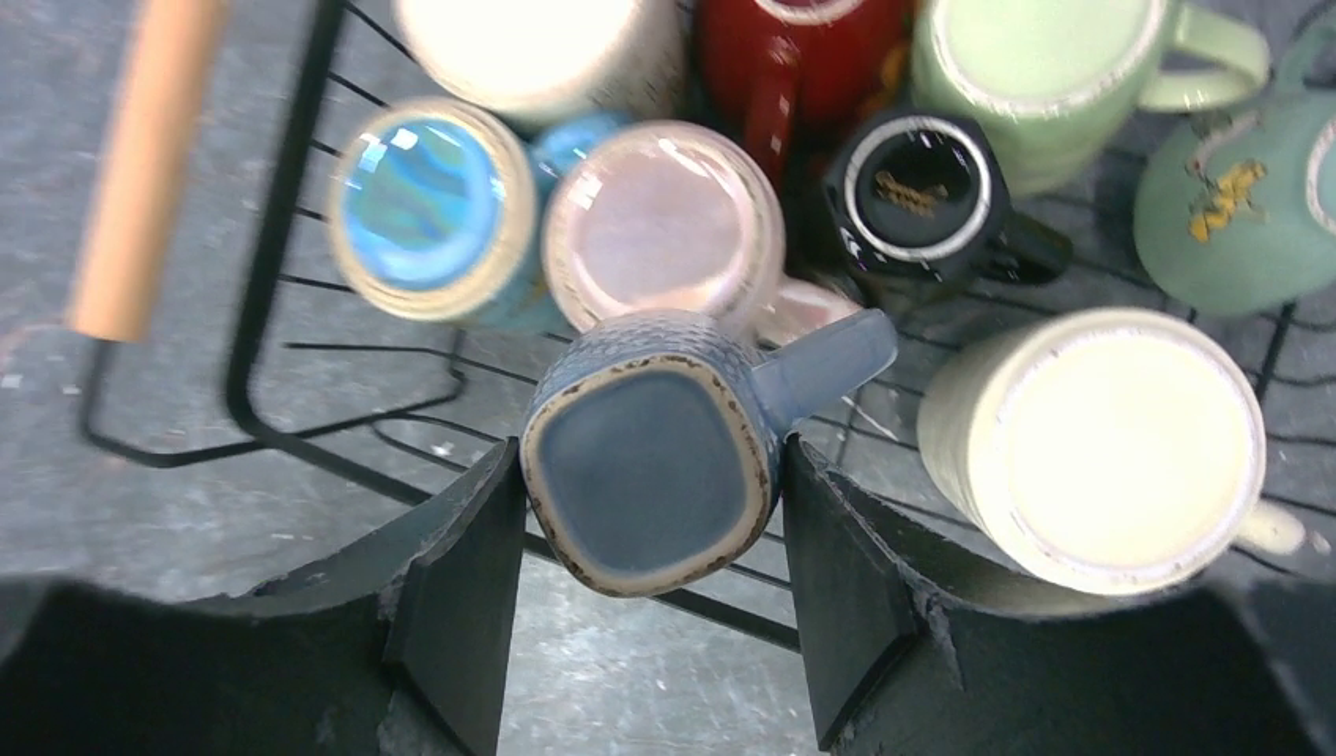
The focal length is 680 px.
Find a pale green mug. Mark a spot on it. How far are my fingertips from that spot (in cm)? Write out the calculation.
Where the fingertips would meet: pixel (657, 457), depth: about 15.0 cm
Pale green mug: pixel (1042, 66), depth: about 23.3 cm
Ahead = object depth - fingertip depth = 23.3 - 15.0 = 8.3 cm
Right of the fingertips: about 13.2 cm
Down from the fingertips: about -12.5 cm
Straight-line distance = sqrt(ahead^2 + right^2 + down^2) = sqrt(8.3^2 + 13.2^2 + (-12.5)^2) = 20.0 cm
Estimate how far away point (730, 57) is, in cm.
28.6
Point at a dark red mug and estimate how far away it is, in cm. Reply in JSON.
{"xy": [791, 54], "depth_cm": 26.9}
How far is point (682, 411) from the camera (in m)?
0.121
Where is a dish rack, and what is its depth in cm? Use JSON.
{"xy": [1283, 334], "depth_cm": 31.2}
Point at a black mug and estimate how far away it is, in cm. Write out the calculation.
Location: (930, 229)
Edges: (926, 112), (952, 291)
Span in pixels = sqrt((952 - 926)^2 + (291 - 112)^2) = 181 px
True span: about 6.1 cm
Depth = focal length * true span / span in pixels = 680 * 6.1 / 181 = 22.9 cm
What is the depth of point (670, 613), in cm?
37.7
